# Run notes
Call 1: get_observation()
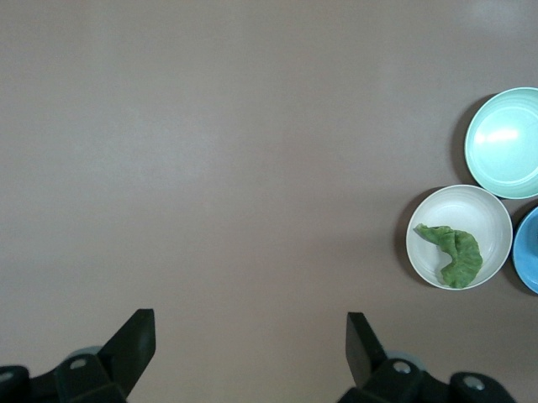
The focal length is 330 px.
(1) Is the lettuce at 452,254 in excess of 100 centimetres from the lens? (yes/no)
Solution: no
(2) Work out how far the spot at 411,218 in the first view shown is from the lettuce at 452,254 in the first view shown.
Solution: 10.5 centimetres
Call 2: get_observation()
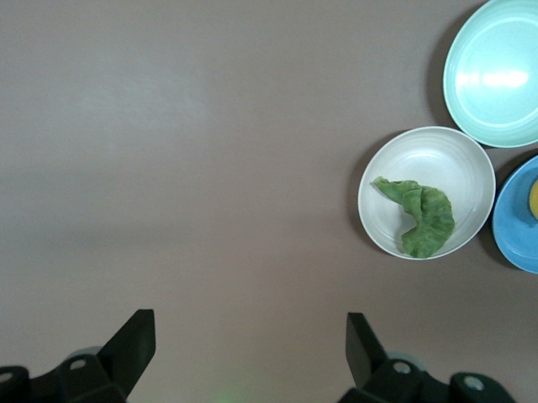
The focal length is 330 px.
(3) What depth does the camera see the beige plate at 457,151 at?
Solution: 46.7 centimetres
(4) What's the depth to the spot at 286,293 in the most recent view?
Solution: 54.0 centimetres
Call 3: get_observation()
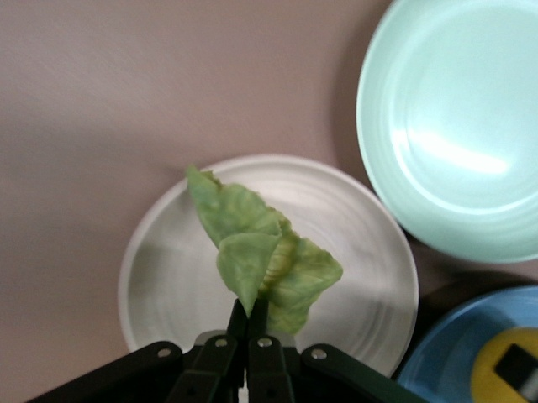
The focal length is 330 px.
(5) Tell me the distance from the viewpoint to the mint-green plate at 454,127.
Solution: 21.9 centimetres
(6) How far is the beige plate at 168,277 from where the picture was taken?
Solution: 23.1 centimetres
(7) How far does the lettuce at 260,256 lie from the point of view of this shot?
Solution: 14.6 centimetres
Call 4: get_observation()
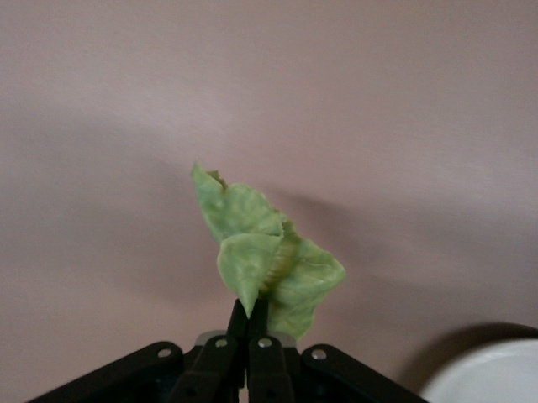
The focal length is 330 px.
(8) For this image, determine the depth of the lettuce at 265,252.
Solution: 14.7 centimetres
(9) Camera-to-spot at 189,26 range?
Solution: 27.4 centimetres
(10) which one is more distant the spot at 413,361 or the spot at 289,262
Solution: the spot at 413,361
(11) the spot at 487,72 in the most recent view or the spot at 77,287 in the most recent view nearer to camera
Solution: the spot at 487,72 in the most recent view
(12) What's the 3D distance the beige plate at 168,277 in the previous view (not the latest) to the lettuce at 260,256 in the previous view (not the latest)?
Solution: 11.3 centimetres
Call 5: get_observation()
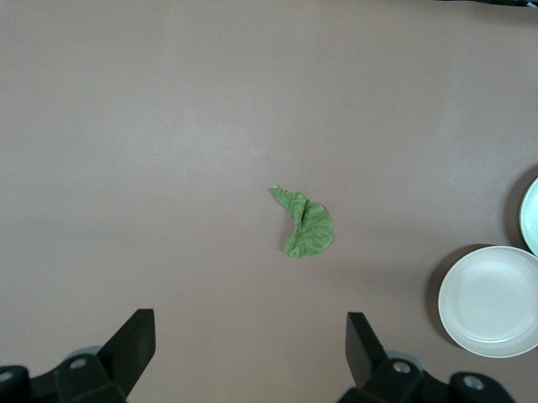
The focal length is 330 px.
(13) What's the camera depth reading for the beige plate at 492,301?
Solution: 57.7 centimetres
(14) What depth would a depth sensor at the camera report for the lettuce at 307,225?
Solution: 59.7 centimetres
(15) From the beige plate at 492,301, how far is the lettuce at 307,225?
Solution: 35.6 centimetres
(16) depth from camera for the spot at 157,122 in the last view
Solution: 61.7 centimetres
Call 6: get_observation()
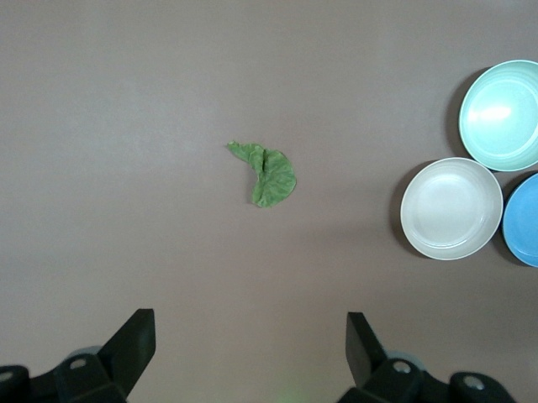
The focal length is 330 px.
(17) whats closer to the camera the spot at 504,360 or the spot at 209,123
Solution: the spot at 209,123
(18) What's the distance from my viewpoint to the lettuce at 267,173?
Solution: 61.4 centimetres
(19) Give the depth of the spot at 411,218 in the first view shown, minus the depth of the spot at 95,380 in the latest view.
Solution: 49.7 centimetres
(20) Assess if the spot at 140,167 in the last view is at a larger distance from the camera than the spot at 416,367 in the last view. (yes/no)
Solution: yes
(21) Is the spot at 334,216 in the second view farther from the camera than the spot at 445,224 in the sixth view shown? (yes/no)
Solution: no
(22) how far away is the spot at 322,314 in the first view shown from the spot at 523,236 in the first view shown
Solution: 40.7 centimetres
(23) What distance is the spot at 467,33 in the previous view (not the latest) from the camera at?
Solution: 55.6 centimetres
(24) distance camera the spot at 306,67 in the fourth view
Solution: 27.0 centimetres
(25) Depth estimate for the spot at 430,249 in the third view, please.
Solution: 23.9 centimetres
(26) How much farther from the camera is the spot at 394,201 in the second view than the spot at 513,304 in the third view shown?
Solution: 25.6 centimetres
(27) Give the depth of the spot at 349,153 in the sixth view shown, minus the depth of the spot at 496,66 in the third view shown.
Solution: 40.6 centimetres
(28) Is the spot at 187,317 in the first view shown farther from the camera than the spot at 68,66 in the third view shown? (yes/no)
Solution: yes
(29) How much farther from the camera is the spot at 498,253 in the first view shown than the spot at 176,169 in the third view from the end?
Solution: 31.7 centimetres
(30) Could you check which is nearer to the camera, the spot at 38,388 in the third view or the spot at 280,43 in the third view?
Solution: the spot at 280,43 in the third view
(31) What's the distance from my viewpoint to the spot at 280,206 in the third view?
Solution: 22.6 centimetres
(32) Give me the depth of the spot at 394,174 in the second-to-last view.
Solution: 58.4 centimetres
